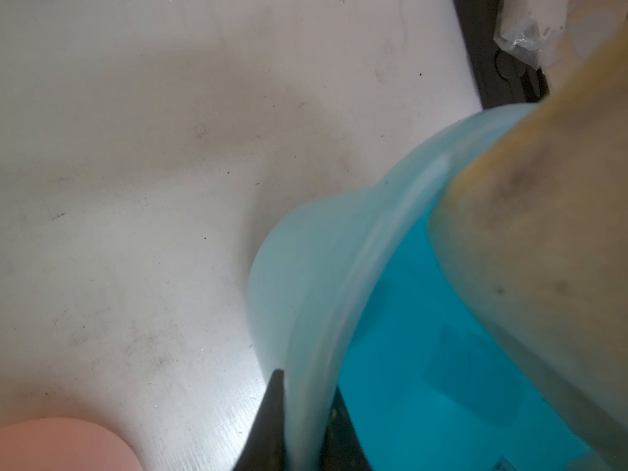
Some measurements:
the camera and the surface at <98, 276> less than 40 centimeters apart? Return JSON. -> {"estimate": true}
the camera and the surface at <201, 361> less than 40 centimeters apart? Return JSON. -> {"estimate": true}
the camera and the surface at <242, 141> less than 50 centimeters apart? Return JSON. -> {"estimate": true}
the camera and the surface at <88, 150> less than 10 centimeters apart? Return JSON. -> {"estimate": false}
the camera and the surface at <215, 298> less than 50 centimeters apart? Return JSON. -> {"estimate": true}
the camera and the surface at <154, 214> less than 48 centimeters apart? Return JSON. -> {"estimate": true}
